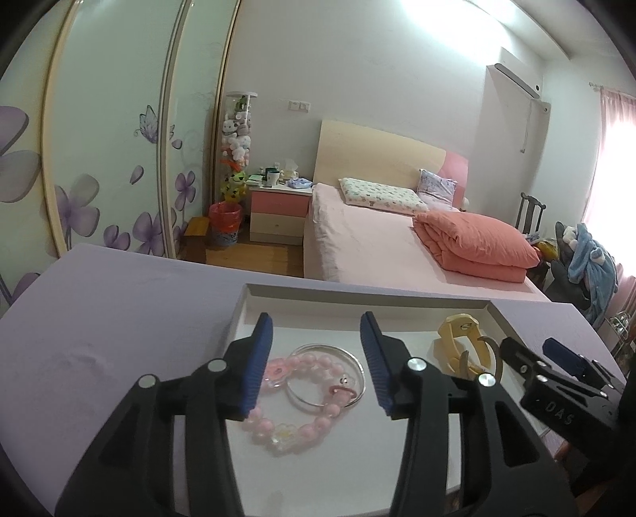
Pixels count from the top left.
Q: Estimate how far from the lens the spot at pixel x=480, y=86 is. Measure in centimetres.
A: 156.7
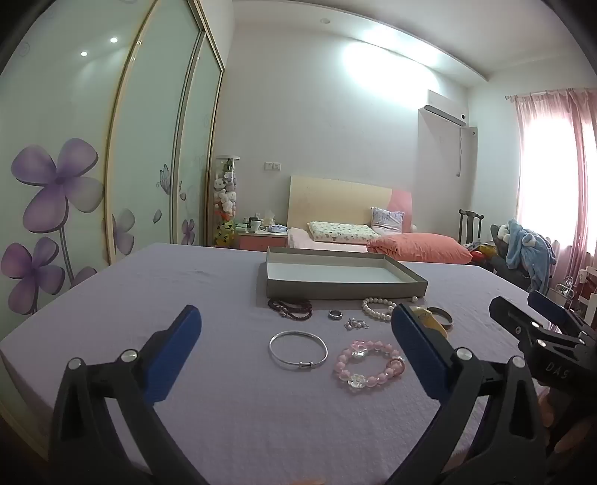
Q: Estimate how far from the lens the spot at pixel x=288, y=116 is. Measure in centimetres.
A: 222.9
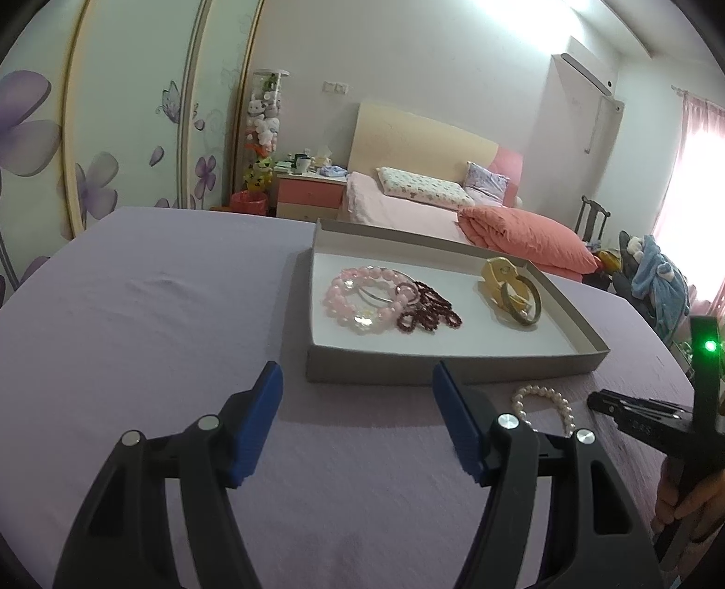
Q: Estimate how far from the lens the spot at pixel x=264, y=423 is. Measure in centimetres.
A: 8.4
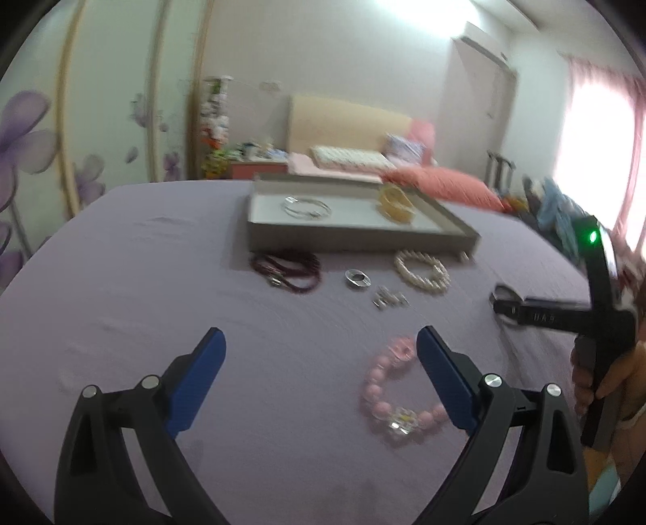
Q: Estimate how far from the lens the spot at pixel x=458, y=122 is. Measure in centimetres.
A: 216.7
